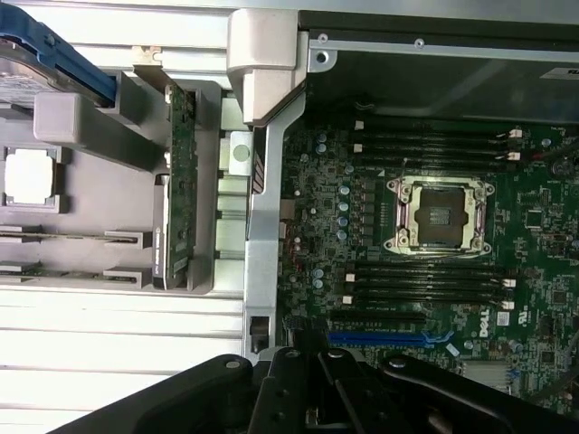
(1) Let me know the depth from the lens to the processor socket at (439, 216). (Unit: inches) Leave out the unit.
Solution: 13.1
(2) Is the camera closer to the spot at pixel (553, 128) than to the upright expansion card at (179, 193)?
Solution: nope
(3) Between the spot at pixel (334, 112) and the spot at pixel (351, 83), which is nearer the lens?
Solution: spot at pixel (351, 83)
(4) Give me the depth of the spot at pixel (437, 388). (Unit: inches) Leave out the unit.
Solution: 3.6
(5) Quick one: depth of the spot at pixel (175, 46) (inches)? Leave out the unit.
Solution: 13.7
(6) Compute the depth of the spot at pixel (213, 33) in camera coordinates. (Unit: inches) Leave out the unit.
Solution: 13.7
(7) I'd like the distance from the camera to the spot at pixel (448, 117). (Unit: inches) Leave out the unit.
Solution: 12.9
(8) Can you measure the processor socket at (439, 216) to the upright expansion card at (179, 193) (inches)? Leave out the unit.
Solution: 9.2
